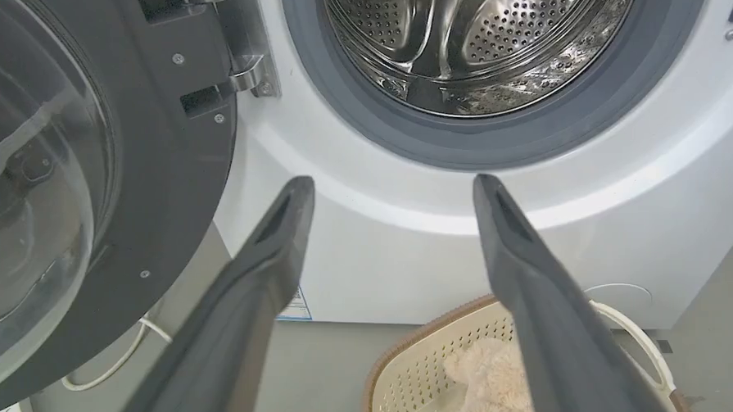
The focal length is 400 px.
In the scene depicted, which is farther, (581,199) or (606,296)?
(606,296)

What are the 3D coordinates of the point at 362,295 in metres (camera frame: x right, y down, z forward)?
(-0.007, 0.122, 0.569)

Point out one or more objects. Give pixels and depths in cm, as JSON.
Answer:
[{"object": "plush laundry", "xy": [489, 402], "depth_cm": 36.9}]

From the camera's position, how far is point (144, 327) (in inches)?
27.37

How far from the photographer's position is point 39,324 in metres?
0.274

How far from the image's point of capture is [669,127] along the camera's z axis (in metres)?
0.348

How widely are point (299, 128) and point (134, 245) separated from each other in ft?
0.571

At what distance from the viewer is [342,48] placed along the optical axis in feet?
1.304

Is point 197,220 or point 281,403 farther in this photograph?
point 281,403

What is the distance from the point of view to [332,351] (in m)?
0.629

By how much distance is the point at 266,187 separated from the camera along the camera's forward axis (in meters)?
0.445

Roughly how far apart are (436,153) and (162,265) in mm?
276

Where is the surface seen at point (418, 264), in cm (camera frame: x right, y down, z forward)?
(6.3, 7.2, 50.7)

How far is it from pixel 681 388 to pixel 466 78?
51.7 cm

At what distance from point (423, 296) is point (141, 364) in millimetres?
438

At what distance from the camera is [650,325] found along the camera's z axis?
54.9 cm

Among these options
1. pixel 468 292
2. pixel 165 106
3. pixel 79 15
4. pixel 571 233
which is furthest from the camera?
pixel 468 292

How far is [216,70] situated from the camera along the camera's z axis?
1.019 feet
